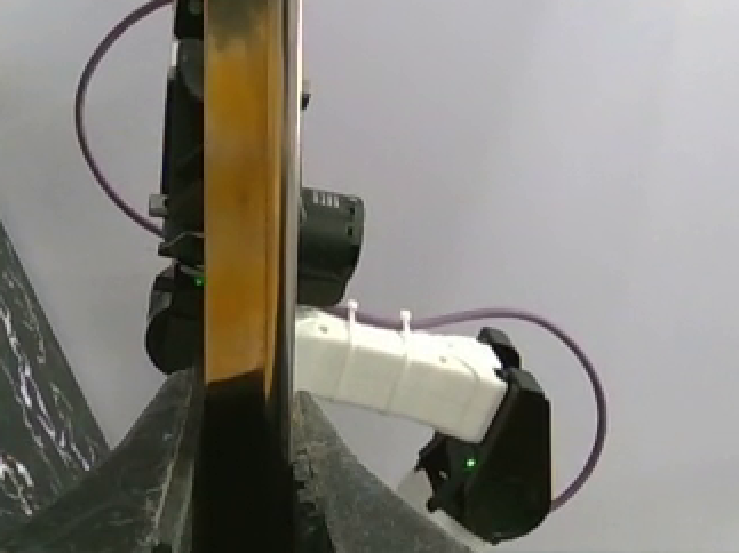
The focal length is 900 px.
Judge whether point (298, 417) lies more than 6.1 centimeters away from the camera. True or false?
True
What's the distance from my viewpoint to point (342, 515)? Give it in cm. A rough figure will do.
9 centimeters
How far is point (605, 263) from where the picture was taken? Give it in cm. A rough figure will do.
96 centimeters
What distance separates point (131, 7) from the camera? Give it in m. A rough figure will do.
0.93 meters
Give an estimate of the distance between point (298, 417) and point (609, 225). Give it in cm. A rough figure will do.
87 centimeters
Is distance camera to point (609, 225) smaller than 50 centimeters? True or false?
False
